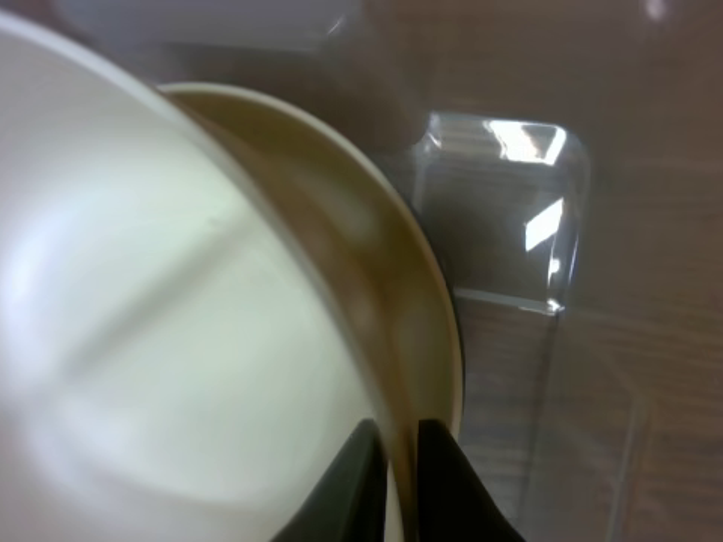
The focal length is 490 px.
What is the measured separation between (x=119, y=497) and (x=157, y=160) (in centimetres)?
10.4

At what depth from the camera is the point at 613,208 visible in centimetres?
19.3

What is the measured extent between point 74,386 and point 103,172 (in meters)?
0.068

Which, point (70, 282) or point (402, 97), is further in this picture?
point (402, 97)

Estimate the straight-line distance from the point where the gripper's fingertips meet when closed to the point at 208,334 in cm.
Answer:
7.4

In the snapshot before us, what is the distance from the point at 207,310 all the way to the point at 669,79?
7.61 inches

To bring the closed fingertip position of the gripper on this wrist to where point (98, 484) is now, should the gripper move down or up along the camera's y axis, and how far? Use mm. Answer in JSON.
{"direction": "down", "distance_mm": 32}

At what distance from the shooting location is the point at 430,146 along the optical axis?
0.211 m

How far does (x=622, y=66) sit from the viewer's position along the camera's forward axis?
0.621 ft

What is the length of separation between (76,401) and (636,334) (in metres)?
0.206

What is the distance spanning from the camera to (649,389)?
0.633 ft

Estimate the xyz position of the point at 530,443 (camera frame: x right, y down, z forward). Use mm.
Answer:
(74, 75, 206)

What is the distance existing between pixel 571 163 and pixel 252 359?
14.7 centimetres

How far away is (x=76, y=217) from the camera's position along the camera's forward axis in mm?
153

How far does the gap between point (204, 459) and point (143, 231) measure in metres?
0.070

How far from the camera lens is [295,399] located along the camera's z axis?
0.139 m

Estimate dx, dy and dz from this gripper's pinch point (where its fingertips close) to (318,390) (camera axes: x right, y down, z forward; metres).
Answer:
(-0.018, -0.001, 0.042)

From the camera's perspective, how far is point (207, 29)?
236 mm

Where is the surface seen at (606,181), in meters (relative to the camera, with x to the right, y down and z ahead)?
(0.101, -0.037, 0.193)

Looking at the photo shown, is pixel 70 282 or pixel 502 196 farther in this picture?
pixel 502 196

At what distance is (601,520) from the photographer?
0.657ft

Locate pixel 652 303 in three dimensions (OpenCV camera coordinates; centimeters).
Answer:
(11.9, 1.3, 19.1)

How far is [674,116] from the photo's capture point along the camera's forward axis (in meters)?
0.185

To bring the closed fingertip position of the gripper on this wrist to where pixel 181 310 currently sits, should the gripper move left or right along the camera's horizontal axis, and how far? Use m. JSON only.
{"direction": "left", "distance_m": 0.059}

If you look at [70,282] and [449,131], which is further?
[449,131]
